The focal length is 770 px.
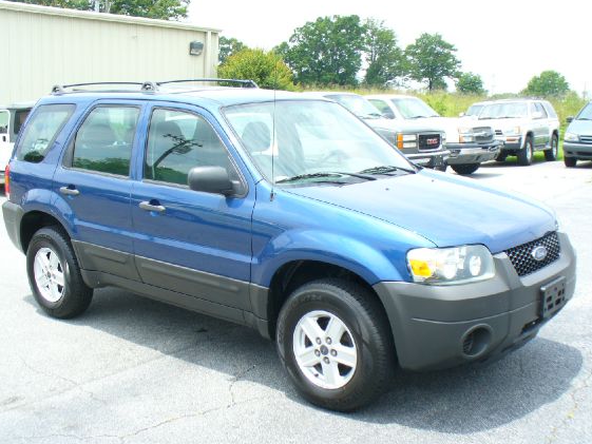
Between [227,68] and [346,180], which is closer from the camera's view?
[346,180]

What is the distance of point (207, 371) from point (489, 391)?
67.4 inches

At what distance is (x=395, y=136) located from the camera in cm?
1488

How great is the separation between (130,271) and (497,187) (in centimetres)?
257

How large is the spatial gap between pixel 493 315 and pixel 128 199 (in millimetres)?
2565

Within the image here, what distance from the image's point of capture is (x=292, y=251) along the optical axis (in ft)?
13.9

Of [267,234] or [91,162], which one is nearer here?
[267,234]

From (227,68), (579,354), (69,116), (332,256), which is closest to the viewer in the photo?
(332,256)

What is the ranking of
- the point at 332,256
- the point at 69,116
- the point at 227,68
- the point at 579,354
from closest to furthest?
the point at 332,256, the point at 579,354, the point at 69,116, the point at 227,68

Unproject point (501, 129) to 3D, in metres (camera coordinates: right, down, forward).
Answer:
(5.22, -2.36, 19.61)

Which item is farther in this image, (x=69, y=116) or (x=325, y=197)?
(x=69, y=116)

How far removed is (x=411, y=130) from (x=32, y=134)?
9840 mm

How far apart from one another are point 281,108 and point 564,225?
6.03 metres

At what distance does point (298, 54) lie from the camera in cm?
7906

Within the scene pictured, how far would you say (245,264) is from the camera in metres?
4.52

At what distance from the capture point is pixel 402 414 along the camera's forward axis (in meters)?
4.14

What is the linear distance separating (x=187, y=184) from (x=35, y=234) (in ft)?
6.07

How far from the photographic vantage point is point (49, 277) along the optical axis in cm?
606

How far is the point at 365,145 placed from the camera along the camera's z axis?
5.45 m

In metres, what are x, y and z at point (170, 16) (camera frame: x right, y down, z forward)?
(-10.18, -16.69, 62.98)

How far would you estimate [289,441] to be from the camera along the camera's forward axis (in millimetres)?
3843

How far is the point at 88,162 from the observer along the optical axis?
5662 mm

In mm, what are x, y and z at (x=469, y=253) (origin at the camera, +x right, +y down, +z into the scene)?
(883, 161, 3942)
